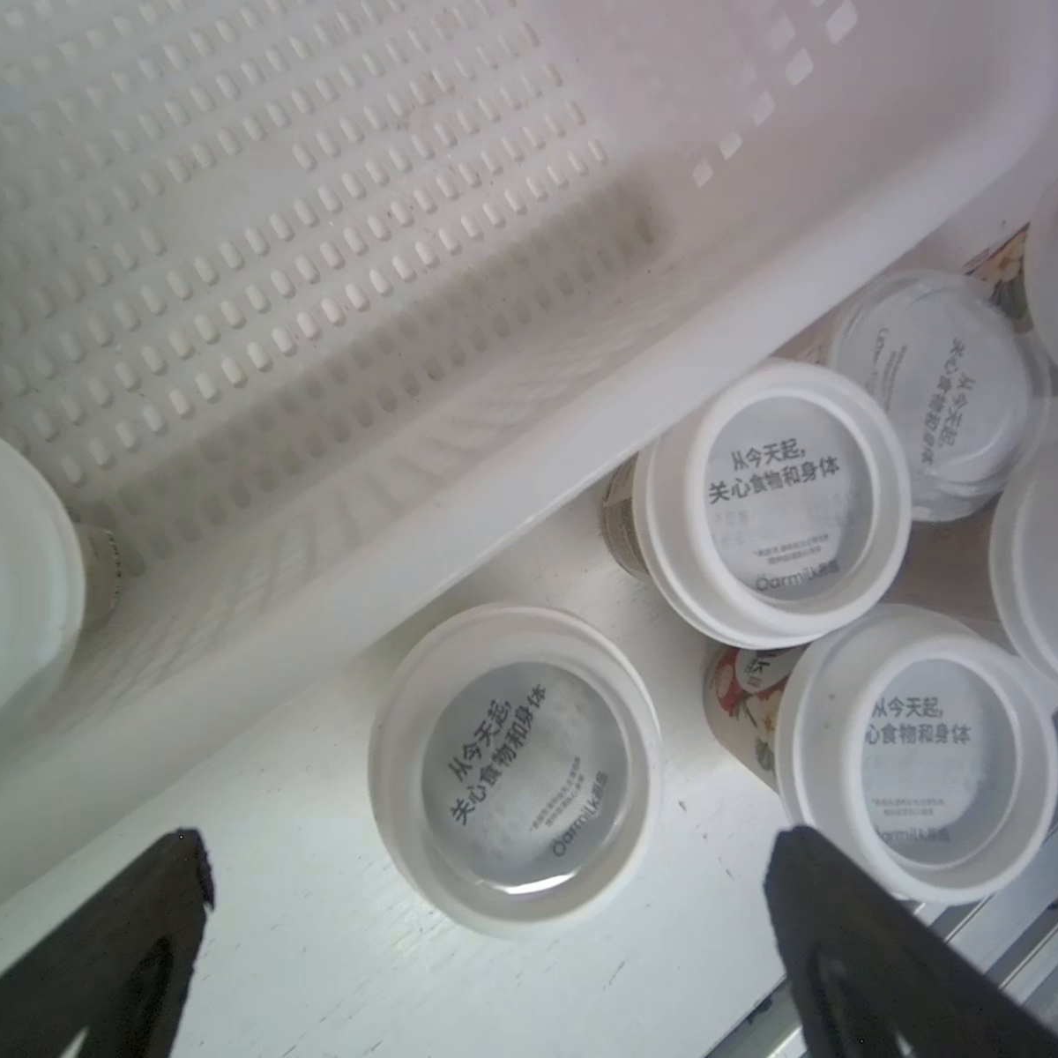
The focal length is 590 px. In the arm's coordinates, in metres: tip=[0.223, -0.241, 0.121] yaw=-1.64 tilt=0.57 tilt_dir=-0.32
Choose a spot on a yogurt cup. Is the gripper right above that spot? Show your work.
Yogurt cup: pixel (759, 509)
Where the gripper would land: (462, 762)
Error right in the image ≈ 0.078 m
Error up in the image ≈ 0.059 m
Image right, in the arm's axes = (cos(yaw), sin(yaw)) = (cos(-1.64), sin(-1.64)) = (-0.069, -0.998)
Image up, in the arm's axes = (-sin(yaw), cos(yaw)) = (0.998, -0.069)
Move = error right × image right + error up × image up = 0.078 × (-0.069, -0.998) + 0.059 × (0.998, -0.069) = (0.053, -0.082) m
Target = tip + move = (0.223, -0.241) + (0.053, -0.082) = (0.276, -0.323) m
Length of the move = √(0.053² + (-0.082)²) = 0.098 m
Lined up (within 0.02 m)? 0.098 ≥ 0.02, so no
